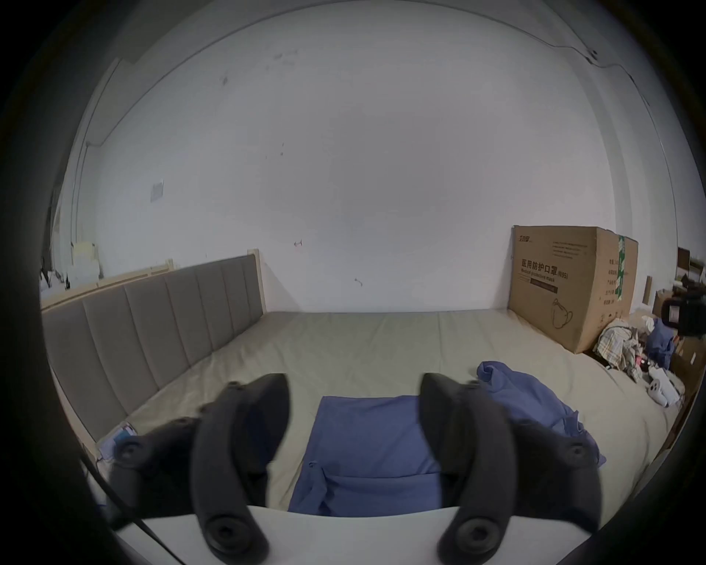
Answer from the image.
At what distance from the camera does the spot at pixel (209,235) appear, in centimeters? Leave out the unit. 118.2
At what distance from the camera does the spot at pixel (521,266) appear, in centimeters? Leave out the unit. 91.2
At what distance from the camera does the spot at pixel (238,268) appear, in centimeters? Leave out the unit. 95.4
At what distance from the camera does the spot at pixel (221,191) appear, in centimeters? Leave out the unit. 110.7
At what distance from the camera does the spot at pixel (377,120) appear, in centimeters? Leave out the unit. 92.4
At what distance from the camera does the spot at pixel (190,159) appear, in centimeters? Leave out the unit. 106.7
